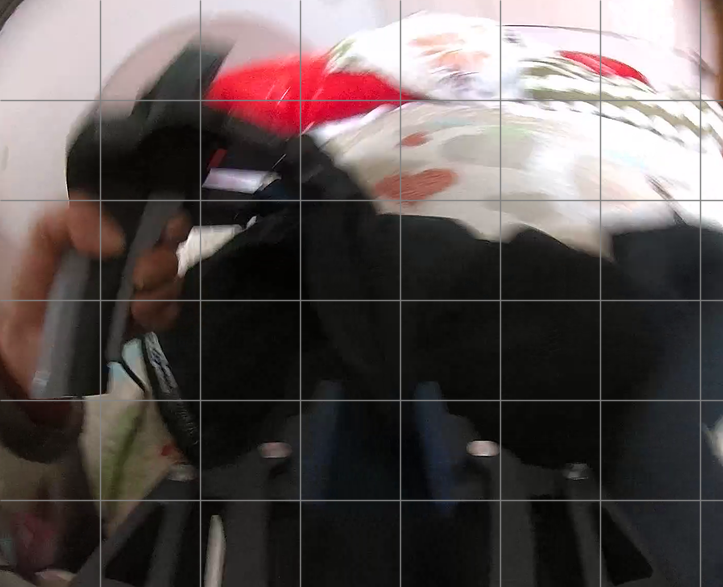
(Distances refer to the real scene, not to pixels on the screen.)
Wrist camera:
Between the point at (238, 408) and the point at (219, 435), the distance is 2 cm.
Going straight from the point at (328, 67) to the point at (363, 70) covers 9 cm.
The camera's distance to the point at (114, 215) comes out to 11 cm.
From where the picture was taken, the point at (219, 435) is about 17 cm away.
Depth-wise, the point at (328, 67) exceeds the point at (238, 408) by 43 cm.
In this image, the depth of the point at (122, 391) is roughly 22 cm.
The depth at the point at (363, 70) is 59 cm.
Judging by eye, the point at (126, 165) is 11 cm from the camera.
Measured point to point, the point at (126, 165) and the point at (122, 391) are 21 cm apart.
